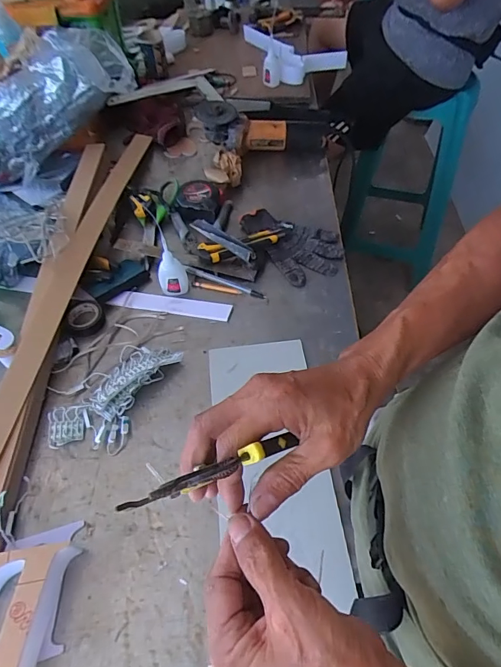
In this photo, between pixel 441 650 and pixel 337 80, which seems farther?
pixel 337 80

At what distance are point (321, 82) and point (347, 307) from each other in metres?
0.975

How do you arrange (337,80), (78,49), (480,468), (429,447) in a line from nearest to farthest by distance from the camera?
(480,468)
(429,447)
(78,49)
(337,80)

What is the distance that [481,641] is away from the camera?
0.233m

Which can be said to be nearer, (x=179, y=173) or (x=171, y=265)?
(x=171, y=265)

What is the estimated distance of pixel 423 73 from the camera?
108.0 cm

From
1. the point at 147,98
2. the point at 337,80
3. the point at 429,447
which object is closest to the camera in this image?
the point at 429,447

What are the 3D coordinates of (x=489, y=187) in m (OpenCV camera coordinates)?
(0.907, -0.553, 1.606)

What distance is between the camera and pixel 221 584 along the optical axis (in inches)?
9.98

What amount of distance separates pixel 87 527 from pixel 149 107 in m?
0.909

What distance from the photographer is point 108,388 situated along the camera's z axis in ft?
1.847

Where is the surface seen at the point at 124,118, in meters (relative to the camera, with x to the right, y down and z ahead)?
(-0.290, -0.496, 0.974)

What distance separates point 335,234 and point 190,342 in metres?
0.336

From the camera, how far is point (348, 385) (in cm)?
28.7

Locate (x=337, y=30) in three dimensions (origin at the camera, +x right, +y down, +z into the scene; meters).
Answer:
(0.290, -1.015, 1.419)

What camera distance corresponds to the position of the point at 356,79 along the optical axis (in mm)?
1126

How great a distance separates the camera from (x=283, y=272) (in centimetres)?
71.5

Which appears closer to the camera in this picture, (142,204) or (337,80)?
(142,204)

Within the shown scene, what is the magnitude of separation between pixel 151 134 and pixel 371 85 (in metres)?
0.580

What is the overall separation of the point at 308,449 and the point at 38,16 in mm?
1192

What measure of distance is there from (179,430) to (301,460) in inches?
12.40

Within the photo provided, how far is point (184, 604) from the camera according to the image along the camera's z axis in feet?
1.449

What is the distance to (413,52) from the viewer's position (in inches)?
41.48
